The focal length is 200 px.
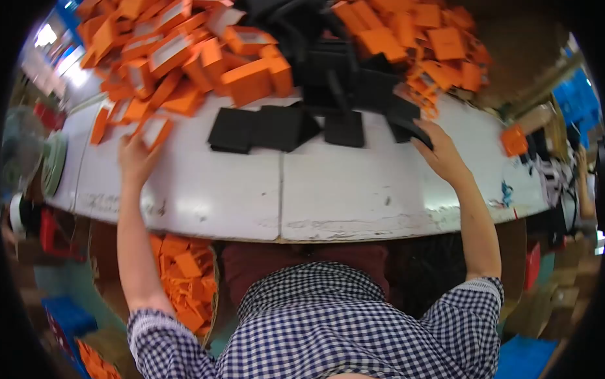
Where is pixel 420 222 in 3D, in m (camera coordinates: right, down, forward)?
(0.252, 0.071, 0.373)

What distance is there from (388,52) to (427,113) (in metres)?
0.18

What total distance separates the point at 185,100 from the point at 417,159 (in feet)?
1.78

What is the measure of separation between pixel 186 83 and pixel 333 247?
53.4 cm

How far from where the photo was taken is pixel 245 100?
1.272 ft

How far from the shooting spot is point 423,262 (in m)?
0.56

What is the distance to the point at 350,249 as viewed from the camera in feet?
1.64

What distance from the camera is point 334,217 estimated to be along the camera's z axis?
361 mm

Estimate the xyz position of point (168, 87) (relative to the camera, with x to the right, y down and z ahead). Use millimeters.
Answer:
(-305, -228, 334)

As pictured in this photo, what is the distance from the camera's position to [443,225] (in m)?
0.37

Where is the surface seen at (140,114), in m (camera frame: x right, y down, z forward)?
(-0.392, -0.177, 0.341)

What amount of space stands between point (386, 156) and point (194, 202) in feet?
1.32

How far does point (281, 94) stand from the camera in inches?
15.62

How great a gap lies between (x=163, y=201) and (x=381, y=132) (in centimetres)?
48.8

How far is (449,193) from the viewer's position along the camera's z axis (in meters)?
0.39

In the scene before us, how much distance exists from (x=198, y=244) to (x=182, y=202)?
348mm

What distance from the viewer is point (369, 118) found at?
0.40m

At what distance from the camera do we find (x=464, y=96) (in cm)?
41.7
